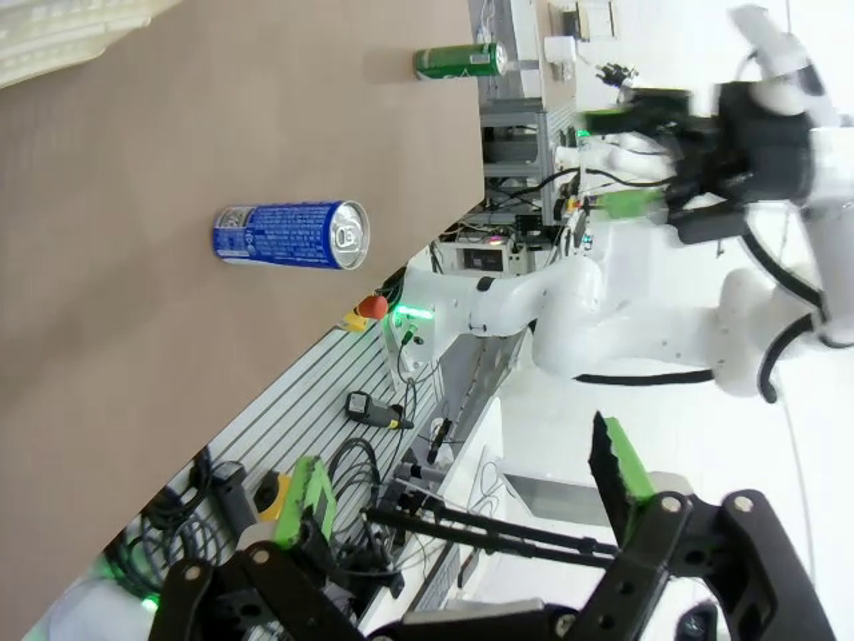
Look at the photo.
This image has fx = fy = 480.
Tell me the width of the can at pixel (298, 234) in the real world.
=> About 1.9 in
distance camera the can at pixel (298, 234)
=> About 13.5 in
